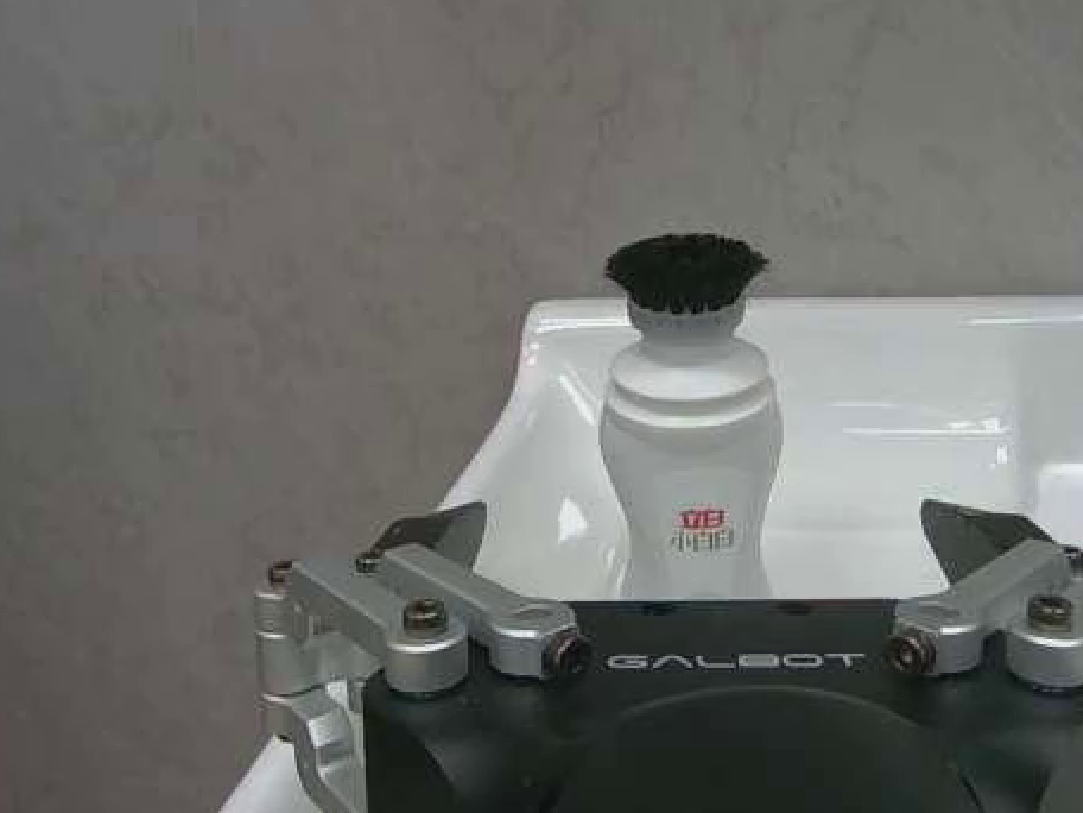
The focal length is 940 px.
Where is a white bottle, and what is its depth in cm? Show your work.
Location: (692, 448)
Edges: (602, 416), (780, 416)
Size in the image = 780 - 602 = 178 px
True size: about 4.0 cm
Depth = focal length * true size / size in the image = 940 * 4.0 / 178 = 21.1 cm
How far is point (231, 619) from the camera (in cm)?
55.1
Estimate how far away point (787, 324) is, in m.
0.41
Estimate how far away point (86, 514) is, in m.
0.54
